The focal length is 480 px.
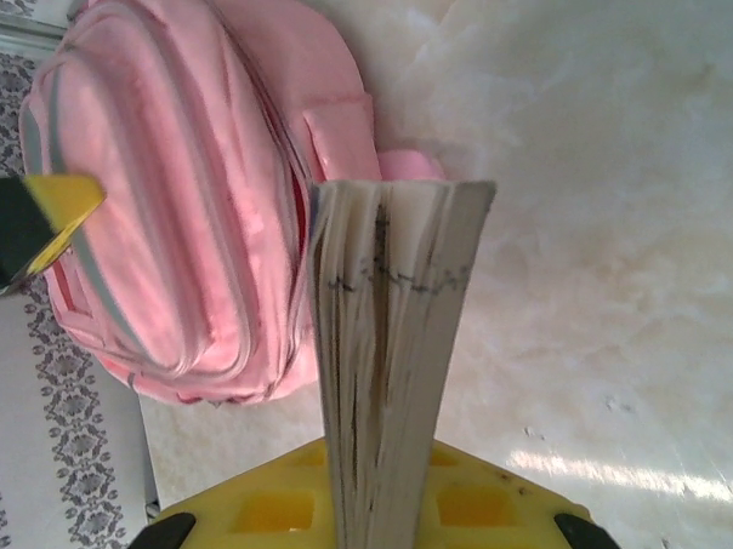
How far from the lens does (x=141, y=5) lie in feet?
0.92

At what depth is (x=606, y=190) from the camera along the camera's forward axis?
0.23 meters

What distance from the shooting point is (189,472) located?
0.61 metres

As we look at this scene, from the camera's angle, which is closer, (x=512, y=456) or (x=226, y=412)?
(x=512, y=456)

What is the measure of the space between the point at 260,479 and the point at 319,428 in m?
0.35

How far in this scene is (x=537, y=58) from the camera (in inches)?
9.54

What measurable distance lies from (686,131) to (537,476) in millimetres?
196

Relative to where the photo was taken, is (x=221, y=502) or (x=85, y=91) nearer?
(x=221, y=502)

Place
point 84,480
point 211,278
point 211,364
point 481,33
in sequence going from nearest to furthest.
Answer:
point 481,33 < point 211,278 < point 211,364 < point 84,480

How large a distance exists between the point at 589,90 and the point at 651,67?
0.088 feet

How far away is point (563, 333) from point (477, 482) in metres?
0.20

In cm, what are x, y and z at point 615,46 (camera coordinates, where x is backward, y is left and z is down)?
(-21.7, -11.5, -10.5)

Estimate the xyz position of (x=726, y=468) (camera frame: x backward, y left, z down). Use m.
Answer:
(-0.207, -0.161, 0.087)

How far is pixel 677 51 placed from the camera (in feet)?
0.66

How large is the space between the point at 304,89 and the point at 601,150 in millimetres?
162

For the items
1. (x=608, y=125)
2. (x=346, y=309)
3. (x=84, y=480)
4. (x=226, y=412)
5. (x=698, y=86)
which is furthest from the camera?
(x=84, y=480)

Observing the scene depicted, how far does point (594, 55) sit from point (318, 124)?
5.57 inches

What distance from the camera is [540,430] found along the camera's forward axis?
267 mm

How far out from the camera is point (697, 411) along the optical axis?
0.21 m

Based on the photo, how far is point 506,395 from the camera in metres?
0.28

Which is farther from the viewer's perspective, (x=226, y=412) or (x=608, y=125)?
(x=226, y=412)

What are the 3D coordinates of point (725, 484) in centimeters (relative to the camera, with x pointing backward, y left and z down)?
(-20.8, -16.1, 9.4)

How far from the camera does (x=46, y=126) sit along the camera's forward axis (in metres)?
0.30
